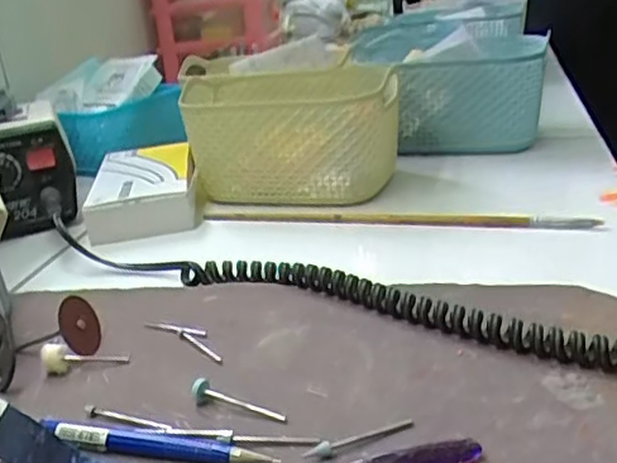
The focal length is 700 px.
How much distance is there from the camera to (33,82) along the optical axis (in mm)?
748

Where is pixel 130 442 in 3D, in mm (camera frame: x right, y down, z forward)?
(-74, 88, 291)

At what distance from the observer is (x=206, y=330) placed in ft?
1.227

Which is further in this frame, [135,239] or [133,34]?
[133,34]

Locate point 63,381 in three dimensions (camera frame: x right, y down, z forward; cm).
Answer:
(-12.1, 7.4, 34.5)

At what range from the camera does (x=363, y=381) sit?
0.321m

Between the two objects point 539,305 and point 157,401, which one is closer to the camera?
point 157,401

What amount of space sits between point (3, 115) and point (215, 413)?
1.176 ft

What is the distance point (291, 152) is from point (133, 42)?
0.537 metres

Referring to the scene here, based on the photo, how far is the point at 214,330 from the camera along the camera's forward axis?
14.68 inches

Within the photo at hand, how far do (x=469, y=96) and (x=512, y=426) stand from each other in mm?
366

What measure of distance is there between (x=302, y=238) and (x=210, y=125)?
0.360ft

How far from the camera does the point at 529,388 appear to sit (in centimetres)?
30.4

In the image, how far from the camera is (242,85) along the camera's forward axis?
1.980 ft

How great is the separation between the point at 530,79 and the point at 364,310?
1.010 ft

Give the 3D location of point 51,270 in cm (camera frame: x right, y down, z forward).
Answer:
(-17.8, 2.7, 48.1)

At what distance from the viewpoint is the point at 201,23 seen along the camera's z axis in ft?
3.464

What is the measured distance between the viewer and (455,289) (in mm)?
388

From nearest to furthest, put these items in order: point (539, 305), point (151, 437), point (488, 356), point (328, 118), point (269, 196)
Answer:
point (151, 437)
point (488, 356)
point (539, 305)
point (328, 118)
point (269, 196)

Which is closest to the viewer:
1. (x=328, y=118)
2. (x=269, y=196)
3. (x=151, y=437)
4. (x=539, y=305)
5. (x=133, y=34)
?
(x=151, y=437)

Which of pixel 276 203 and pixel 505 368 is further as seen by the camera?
pixel 276 203

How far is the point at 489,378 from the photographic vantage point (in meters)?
0.314

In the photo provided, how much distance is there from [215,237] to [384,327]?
0.200m
